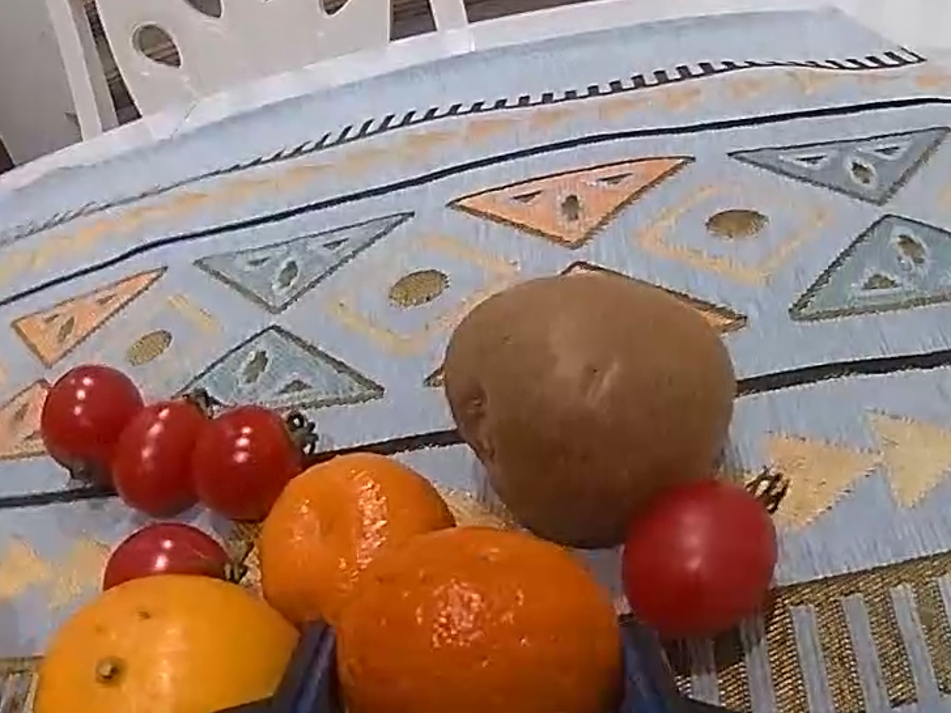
Q1. which is tinier in reality, the cherry tomato @ (701, 550) or the tangerine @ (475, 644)?
A1. The cherry tomato.

Q2. Assuming the camera doesn't move, which way should the cherry tomato @ (701, 550) be pushed sideways so it sits in the horizontal centre of the image?
A2. Left.

Q3. Would a person carrying the cherry tomato @ (701, 550) over to the tangerine have to move it toward the right or the left side of the photo?
A3. Left.

